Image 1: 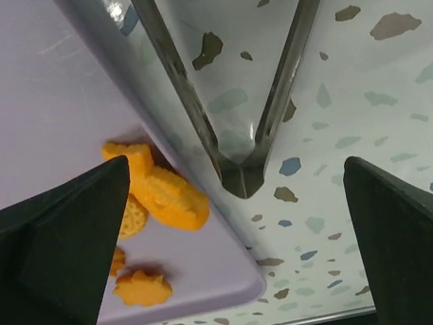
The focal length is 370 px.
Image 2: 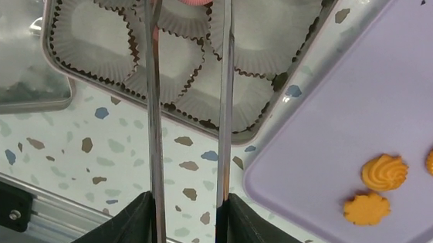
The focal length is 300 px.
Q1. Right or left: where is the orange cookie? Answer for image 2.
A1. right

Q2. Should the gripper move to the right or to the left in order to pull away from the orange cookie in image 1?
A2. right

